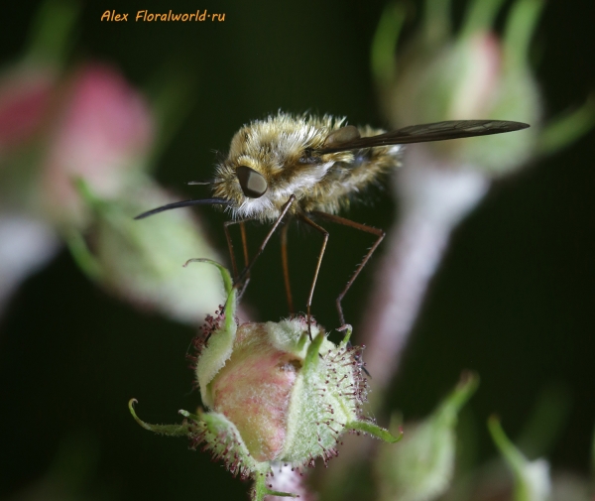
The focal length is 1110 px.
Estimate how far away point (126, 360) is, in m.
0.07
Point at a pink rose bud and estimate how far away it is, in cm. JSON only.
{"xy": [95, 139], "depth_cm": 6.5}
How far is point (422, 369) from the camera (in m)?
0.07
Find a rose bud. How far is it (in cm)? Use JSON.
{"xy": [146, 253], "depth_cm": 5.6}
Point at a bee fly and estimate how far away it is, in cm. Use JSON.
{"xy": [311, 178], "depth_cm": 5.2}
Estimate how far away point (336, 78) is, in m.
0.08
